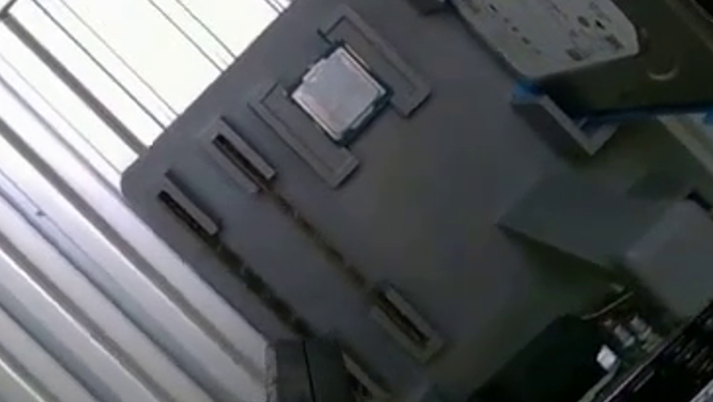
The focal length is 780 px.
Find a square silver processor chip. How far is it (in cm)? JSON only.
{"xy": [339, 95], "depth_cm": 35.6}
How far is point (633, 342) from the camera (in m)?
0.30
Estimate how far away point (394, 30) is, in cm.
36.5
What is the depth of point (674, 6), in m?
0.23
